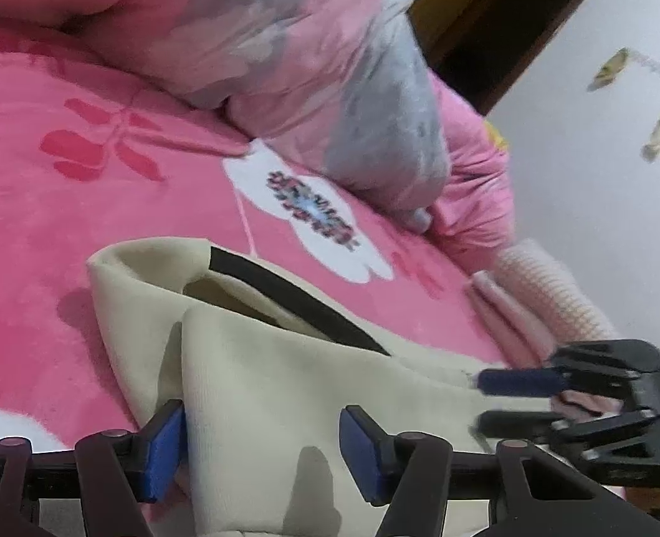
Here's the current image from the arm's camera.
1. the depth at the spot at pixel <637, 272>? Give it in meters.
1.375 meters
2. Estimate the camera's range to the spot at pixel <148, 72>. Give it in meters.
0.433 meters
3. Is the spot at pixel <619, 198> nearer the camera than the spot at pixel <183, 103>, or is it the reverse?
The spot at pixel <183, 103>
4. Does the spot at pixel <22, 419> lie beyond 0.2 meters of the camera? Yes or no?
No
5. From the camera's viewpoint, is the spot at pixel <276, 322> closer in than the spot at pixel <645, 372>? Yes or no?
Yes
